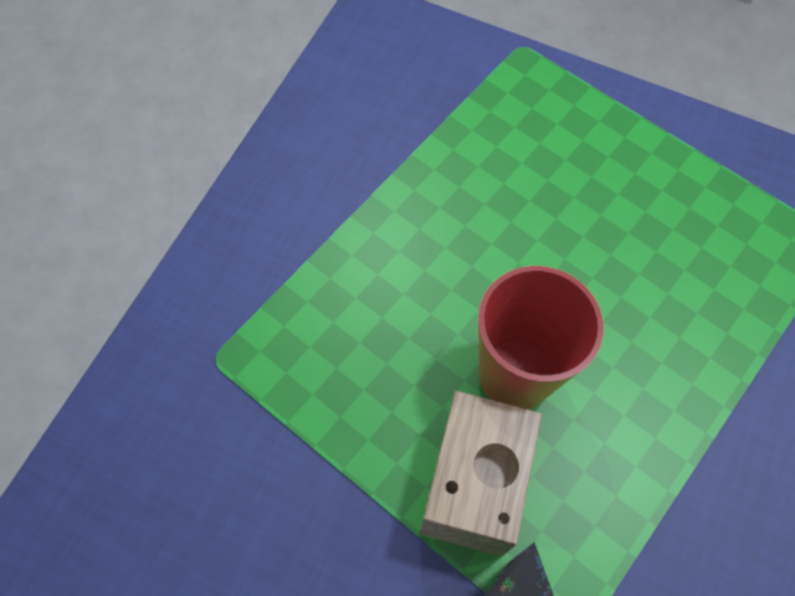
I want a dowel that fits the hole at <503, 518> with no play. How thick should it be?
0.6 cm
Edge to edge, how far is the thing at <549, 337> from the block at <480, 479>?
0.8 cm
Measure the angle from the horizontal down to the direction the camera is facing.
65 deg
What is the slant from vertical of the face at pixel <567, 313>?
7 deg
